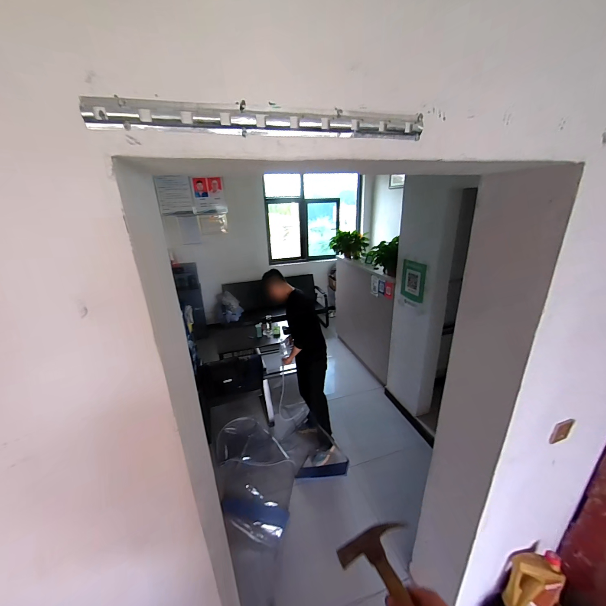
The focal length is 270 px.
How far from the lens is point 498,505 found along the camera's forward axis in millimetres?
1379

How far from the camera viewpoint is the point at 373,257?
9.097 feet

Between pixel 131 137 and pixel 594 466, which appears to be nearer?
pixel 131 137

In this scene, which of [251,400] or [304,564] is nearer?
[304,564]

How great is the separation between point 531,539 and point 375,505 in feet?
2.836

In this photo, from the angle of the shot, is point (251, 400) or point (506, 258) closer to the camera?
point (506, 258)

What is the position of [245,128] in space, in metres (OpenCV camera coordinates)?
(-0.083, -0.252, 0.392)

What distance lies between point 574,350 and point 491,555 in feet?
3.617

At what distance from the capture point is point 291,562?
5.270 ft

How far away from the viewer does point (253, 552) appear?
1.629 metres

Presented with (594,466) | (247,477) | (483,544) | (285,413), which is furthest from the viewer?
(285,413)

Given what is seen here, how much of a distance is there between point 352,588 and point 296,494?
572 mm

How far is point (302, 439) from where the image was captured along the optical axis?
2.426 metres

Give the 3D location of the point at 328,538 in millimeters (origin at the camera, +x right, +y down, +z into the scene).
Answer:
(154, 1408, 1621)

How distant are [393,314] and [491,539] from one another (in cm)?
165.8

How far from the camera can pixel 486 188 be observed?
83.2 centimetres

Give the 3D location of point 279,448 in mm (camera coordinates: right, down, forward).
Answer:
(-200, 1234, 2297)

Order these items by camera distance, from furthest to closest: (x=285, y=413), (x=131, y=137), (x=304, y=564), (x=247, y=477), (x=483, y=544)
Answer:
(x=285, y=413)
(x=247, y=477)
(x=304, y=564)
(x=483, y=544)
(x=131, y=137)

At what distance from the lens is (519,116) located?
0.511 m

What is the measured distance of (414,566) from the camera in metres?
1.566

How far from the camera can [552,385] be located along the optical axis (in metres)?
1.227

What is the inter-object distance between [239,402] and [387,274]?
1.878 metres

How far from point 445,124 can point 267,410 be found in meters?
2.477
